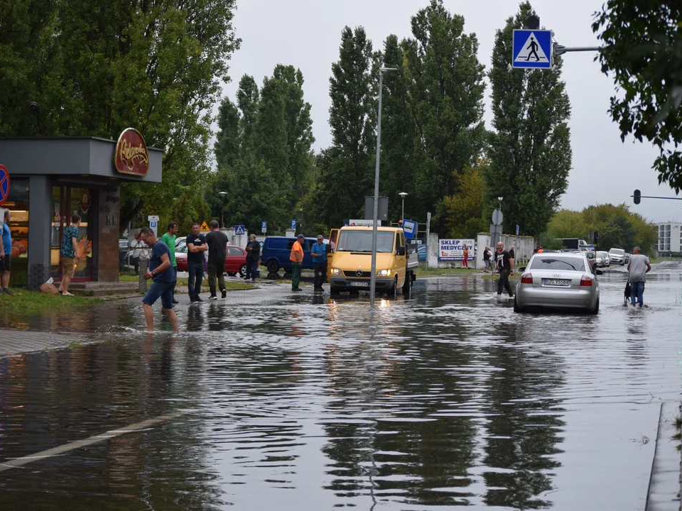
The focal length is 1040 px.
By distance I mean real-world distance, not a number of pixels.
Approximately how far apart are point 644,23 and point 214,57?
36586 millimetres

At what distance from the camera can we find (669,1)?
6.99 metres

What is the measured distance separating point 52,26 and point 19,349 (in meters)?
24.1

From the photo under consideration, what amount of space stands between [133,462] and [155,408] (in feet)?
8.22

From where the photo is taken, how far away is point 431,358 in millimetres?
14392

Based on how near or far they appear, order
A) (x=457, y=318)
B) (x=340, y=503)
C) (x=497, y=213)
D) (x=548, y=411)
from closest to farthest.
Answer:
(x=340, y=503), (x=548, y=411), (x=457, y=318), (x=497, y=213)

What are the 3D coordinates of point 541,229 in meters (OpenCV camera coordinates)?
(14.93, -1.93, 77.02)

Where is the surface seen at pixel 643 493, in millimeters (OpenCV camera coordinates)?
(1821, 1432, 6225)

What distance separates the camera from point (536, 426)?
8.68 m

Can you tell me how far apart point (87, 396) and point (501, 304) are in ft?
65.7

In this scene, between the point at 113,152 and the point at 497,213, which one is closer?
the point at 113,152

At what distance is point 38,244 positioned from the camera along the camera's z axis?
1081 inches

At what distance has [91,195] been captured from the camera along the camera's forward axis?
29.9 m

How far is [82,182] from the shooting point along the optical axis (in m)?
29.3

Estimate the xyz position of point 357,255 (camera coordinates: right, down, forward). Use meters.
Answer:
(0.53, -0.01, 32.56)

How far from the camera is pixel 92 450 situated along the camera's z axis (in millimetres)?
7467

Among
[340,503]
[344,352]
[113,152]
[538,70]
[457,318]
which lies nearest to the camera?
[340,503]

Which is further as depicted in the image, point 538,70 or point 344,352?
point 538,70

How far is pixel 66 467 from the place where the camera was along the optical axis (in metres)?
6.87

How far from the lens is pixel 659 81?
3.89 meters

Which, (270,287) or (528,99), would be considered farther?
(528,99)

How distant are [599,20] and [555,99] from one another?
224ft

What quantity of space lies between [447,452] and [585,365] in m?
6.46
